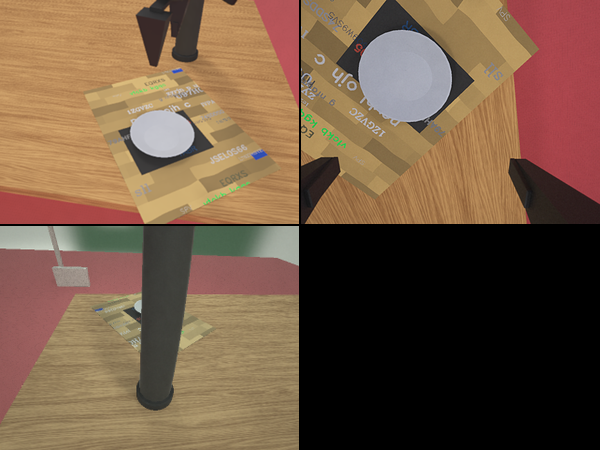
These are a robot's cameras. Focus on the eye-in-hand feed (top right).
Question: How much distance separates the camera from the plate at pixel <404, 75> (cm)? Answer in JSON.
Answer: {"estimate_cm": 35.2}

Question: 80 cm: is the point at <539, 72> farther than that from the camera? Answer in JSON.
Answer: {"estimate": true}

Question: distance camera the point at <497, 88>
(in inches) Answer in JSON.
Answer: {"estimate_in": 14.5}

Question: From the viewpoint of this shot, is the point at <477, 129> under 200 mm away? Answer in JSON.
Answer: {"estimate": false}

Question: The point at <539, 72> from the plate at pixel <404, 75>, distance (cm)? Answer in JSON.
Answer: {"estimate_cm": 92.4}

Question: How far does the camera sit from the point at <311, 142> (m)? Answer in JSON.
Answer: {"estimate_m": 0.398}

